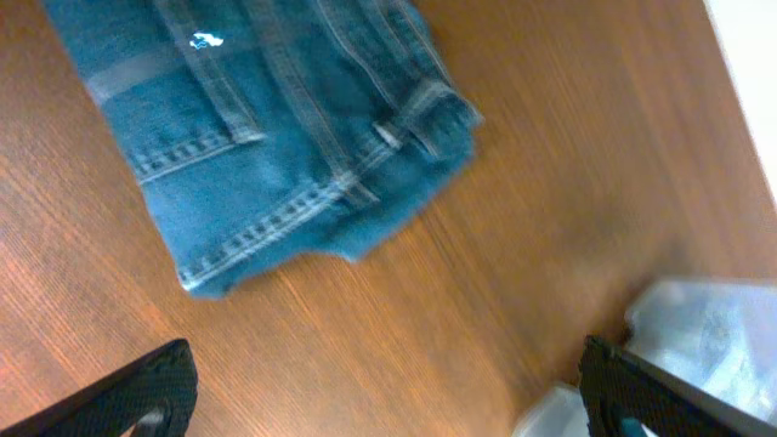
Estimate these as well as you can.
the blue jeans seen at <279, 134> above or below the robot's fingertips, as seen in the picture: Above.
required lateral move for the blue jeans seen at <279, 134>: Left.
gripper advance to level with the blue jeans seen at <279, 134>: 14 cm.
